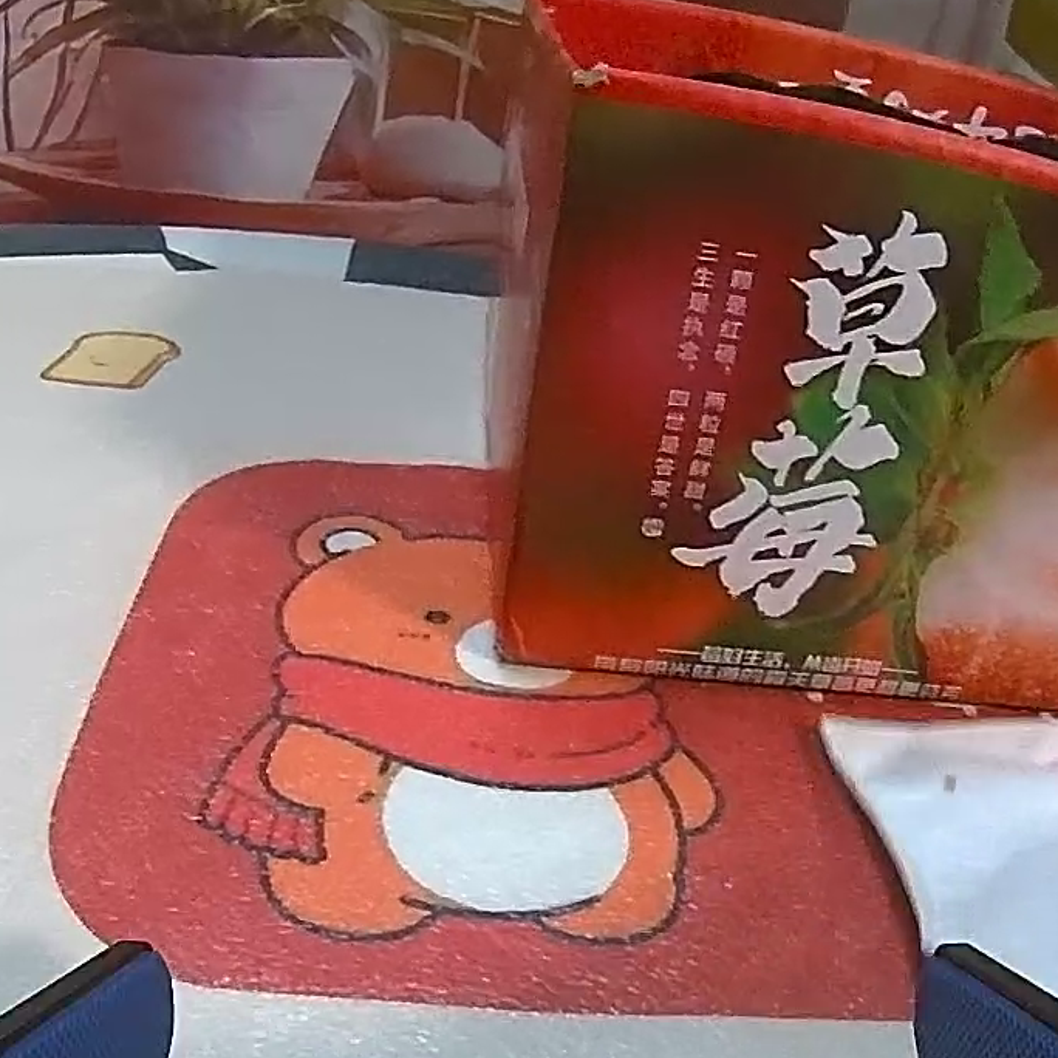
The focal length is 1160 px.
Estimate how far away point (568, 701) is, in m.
0.24
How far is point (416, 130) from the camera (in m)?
0.56
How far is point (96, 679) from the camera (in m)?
0.23
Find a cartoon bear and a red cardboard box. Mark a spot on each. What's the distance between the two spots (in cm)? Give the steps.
Cartoon bear: at (418, 778), depth ≈ 21.8 cm
Red cardboard box: at (890, 401), depth ≈ 20.7 cm
Difference across the image ≈ 11.4 cm
Depth difference = 21.8 − 20.7 = 1.1 cm
Distance = √(difference across the image² + depth difference²) = √(11.4² + 1.1²) = 11.5 cm
